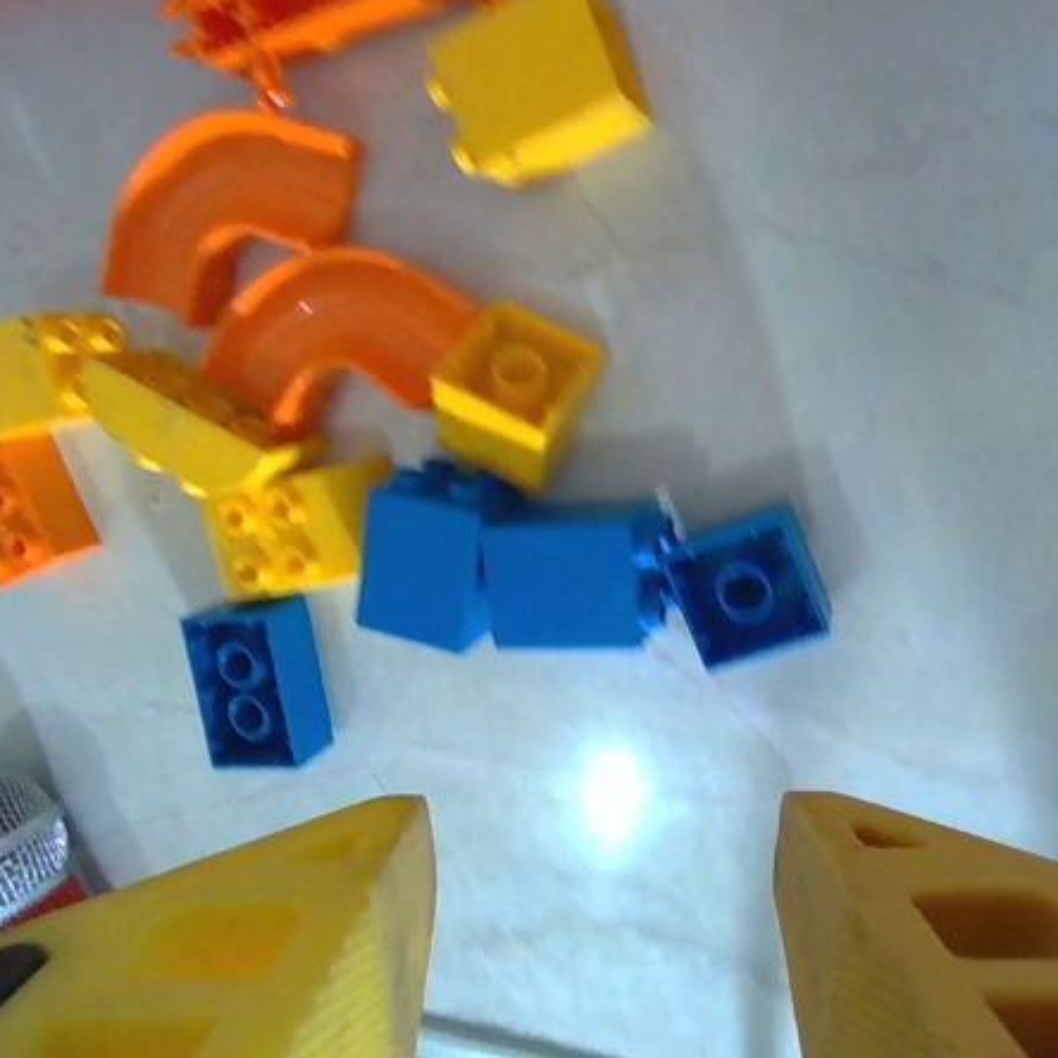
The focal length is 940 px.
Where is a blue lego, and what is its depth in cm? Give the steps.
Pixel: (744, 582)
Edge pixels: (681, 614), (813, 564)
Size in the image = sqrt((813 - 681)^2 + (614 - 564)^2) = 141 px
True size: about 3.4 cm
Distance = focal length * true size / size in the image = 940 * 3.4 / 141 = 22.7 cm
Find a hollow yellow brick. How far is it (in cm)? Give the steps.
Pixel: (515, 380)
Edge pixels: (475, 464), (544, 320)
Size in the image = sqrt((544 - 475)^2 + (464 - 320)^2) = 160 px
True size: about 4.1 cm
Distance = focal length * true size / size in the image = 940 * 4.1 / 160 = 24.1 cm
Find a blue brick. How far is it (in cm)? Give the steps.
Pixel: (256, 668)
Edge pixels: (242, 606), (277, 765)
Size in the image = sqrt((277 - 242)^2 + (765 - 606)^2) = 163 px
True size: about 4.8 cm
Distance = focal length * true size / size in the image = 940 * 4.8 / 163 = 27.7 cm
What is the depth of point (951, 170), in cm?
21.6
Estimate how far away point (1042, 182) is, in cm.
21.1
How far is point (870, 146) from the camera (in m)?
0.22
